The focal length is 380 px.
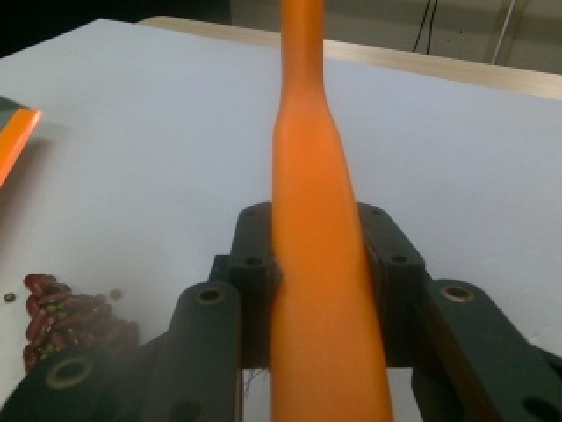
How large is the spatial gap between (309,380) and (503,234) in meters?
0.179

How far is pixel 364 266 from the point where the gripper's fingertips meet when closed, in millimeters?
32

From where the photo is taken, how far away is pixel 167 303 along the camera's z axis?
0.184 m

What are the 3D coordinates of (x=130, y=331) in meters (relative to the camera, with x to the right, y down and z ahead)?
(-0.068, 0.055, 0.173)

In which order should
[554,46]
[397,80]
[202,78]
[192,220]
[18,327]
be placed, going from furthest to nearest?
1. [554,46]
2. [202,78]
3. [397,80]
4. [192,220]
5. [18,327]

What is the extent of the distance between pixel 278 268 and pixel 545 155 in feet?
0.817

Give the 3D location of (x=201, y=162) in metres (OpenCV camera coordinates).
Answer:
(-0.056, -0.034, 0.269)

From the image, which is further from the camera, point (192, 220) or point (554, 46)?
point (554, 46)

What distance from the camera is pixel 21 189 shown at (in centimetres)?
25.9

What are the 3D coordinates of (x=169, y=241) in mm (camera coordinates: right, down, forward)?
(-63, 17, 214)

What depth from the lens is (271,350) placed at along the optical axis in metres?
0.076

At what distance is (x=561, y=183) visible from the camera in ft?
0.760

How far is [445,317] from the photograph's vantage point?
63 mm

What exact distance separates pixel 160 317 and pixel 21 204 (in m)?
0.144

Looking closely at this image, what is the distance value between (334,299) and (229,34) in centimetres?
51.3

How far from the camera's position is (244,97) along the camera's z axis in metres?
0.339

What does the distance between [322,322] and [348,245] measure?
0.065ft

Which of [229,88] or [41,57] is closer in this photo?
[229,88]

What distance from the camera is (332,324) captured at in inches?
2.90

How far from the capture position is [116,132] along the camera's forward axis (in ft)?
1.010

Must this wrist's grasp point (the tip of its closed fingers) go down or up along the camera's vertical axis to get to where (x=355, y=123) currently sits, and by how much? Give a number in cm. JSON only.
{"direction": "up", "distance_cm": 7.3}

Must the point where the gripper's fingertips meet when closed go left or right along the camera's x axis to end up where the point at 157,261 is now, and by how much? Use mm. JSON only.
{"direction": "left", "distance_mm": 74}

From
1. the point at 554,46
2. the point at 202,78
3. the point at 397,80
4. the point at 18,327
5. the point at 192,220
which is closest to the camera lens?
the point at 18,327

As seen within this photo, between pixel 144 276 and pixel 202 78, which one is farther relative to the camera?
pixel 202 78

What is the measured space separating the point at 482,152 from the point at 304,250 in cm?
22.3

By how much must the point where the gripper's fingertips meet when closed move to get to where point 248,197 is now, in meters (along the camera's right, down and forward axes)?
(-0.027, -0.015, 0.126)

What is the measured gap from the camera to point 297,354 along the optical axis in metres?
0.071
